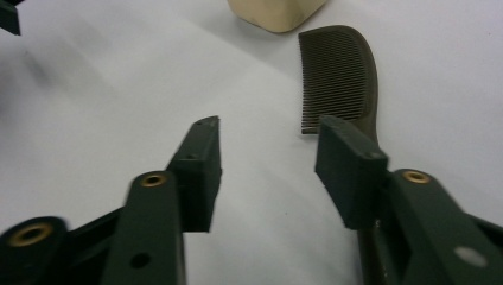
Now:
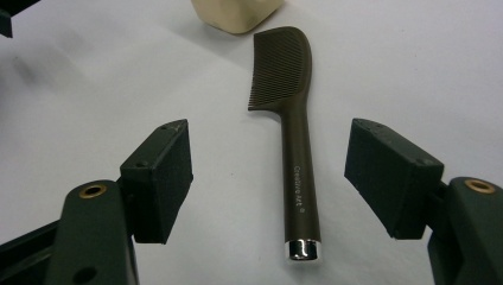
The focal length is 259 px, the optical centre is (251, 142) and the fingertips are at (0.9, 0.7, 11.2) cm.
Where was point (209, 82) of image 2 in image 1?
[249, 92]
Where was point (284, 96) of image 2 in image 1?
[347, 118]
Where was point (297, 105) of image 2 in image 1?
[365, 131]
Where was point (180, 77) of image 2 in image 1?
[214, 84]
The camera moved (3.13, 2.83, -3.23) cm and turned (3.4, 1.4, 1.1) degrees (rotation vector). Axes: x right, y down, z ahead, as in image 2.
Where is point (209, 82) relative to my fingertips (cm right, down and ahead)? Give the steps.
In image 1: (249, 92)
Lens distortion: small
Corrected for the turn = (249, 92) rotated by (-3.4, -1.4, -1.1) degrees = (242, 108)
Parallax in x = 242 - 209 = 33 px
Pixels from centre = 242 - 251 = -9 px
Depth = (focal length · move right - pixels from centre · move ahead) / parallax = (259 · 3.13 - (-9) · (-3.23)) / 33 = (810.67 - 29.07) / 33 = 781.6 / 33 = 23.7 cm
Right of the camera = (x - centre x) · depth / focal length = (209 - 251) · 23.7 / 259 = -3.8 cm
Down from the camera = (y - centre y) · depth / focal length = (82 - 142) · 23.7 / 259 = -5.5 cm
Offset = (right, down, depth) - fingertips = (-3.8, -5.5, 23.7) - (0.9, 0.7, 11.2) = (-4.7, -6.2, 12.5) cm
Between the fingers? no
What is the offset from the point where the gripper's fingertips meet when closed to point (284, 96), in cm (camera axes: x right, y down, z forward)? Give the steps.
In image 1: (347, 118)
Lens distortion: small
Corrected for the turn = (347, 118) rotated by (-3.4, -1.4, -1.1) degrees = (339, 132)
Parallax in x = 339 - 284 = 55 px
Pixels from centre = 339 - 251 = 88 px
Depth = (focal length · move right - pixels from centre · move ahead) / parallax = (259 · 3.13 - 88 · (-3.23)) / 55 = (810.67 - (-284.24)) / 55 = 1094.91 / 55 = 19.9 cm
Right of the camera = (x - centre x) · depth / focal length = (284 - 251) · 19.9 / 259 = 2.5 cm
Down from the camera = (y - centre y) · depth / focal length = (96 - 142) · 19.9 / 259 = -3.5 cm
Offset = (right, down, depth) - fingertips = (2.5, -3.5, 19.9) - (0.9, 0.7, 11.2) = (1.6, -4.2, 8.7) cm
Between the fingers? no
